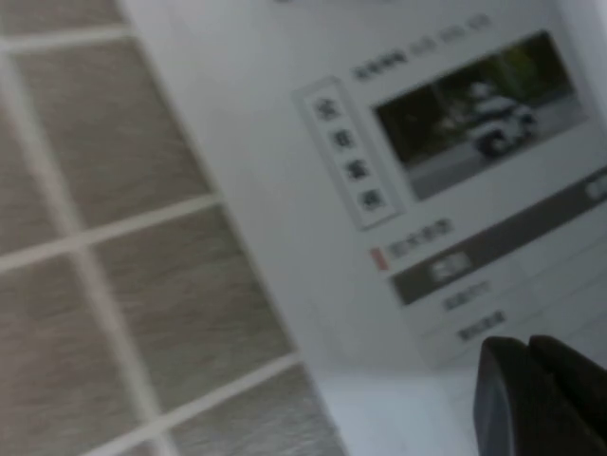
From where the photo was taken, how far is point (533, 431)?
0.078 metres

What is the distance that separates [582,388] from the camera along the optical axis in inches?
3.56

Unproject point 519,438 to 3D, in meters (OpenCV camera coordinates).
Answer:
(0.029, 0.027, 0.077)

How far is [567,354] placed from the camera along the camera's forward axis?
0.327ft

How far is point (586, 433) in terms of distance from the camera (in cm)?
7.8

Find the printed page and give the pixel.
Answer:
[416,190]

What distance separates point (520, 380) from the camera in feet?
0.301

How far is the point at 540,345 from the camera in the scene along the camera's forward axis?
0.107 meters

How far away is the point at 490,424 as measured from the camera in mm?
103

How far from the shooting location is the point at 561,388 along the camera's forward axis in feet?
0.300

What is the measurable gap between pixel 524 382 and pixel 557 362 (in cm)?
1.1

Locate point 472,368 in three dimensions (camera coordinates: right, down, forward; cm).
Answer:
(5.0, 3.9, 16.7)
